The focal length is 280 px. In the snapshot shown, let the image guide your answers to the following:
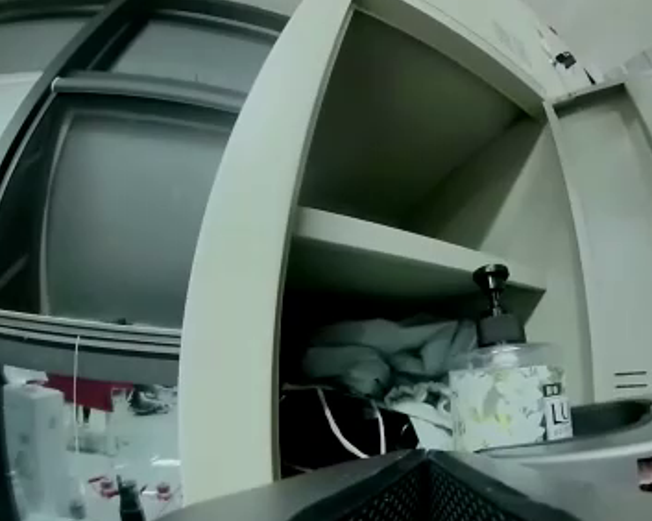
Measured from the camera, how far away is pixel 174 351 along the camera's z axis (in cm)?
69.0

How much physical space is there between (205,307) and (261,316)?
0.71 inches

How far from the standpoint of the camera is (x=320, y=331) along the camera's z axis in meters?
0.35

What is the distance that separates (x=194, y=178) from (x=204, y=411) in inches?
40.69

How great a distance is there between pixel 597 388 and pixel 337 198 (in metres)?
0.54

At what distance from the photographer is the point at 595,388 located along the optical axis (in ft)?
0.45

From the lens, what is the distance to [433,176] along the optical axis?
1.526 feet

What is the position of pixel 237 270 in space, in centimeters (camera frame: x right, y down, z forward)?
(-3.0, 0.3, 10.0)

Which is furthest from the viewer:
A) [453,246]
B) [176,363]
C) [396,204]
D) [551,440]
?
[176,363]

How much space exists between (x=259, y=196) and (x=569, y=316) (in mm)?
269

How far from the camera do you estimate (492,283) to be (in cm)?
15.2

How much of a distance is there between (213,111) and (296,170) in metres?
1.02

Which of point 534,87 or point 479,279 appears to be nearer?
point 479,279

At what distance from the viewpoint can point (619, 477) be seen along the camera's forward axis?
3.9cm

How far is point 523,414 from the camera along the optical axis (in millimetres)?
91

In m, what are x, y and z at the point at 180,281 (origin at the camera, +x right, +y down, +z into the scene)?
(-0.468, 0.055, 0.915)

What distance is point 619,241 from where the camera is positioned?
15.8 centimetres

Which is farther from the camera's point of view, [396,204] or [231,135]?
[396,204]

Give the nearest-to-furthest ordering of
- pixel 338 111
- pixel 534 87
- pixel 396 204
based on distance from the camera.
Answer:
pixel 534 87, pixel 338 111, pixel 396 204

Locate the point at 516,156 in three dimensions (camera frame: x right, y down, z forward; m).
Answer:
(0.234, -0.149, 0.303)

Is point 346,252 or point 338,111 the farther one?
point 338,111

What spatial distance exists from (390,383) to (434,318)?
99 millimetres

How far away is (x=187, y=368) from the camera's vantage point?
0.09 metres
